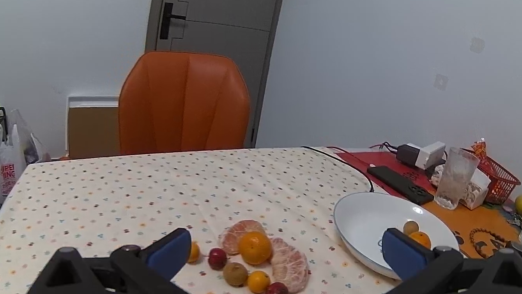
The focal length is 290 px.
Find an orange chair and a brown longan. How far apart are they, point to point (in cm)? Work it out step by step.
Orange chair: at (184, 104), depth ≈ 100.6 cm
Brown longan: at (235, 274), depth ≈ 28.9 cm
Gap in the image plane ≈ 46.2 cm
Depth gap = 100.6 - 28.9 = 71.7 cm
Distance = sqrt(gap in the image plane^2 + depth gap^2) = sqrt(46.2^2 + 71.7^2) = 85.3 cm
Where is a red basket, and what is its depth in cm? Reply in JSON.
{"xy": [498, 180], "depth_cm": 60.2}
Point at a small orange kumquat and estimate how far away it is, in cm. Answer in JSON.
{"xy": [257, 282], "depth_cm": 28.6}
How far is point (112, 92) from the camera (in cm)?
154.6
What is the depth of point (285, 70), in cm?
182.7
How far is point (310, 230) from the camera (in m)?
0.411
